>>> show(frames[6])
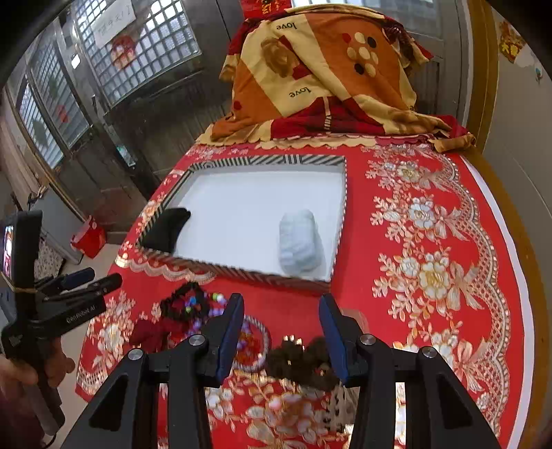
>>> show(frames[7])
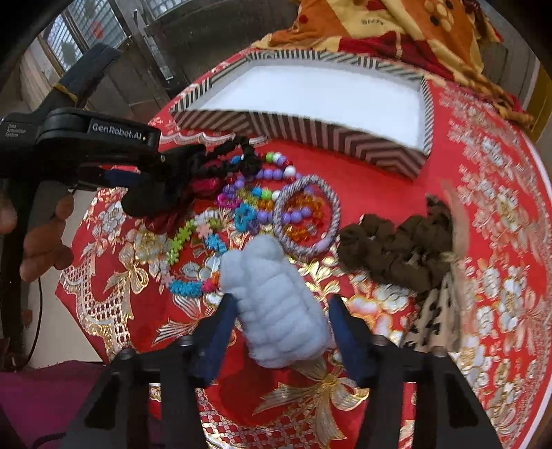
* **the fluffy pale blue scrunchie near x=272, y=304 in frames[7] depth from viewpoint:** 109 mm
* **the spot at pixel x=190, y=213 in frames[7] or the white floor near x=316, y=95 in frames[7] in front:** The spot at pixel x=190, y=213 in frames[7]
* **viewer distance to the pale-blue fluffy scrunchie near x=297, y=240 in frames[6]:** 237 mm
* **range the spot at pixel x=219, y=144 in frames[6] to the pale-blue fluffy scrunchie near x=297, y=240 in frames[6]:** 437 mm
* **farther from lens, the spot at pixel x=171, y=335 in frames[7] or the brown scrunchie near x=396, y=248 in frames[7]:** The spot at pixel x=171, y=335 in frames[7]
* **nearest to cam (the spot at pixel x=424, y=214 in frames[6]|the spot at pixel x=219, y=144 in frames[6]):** The spot at pixel x=424, y=214 in frames[6]
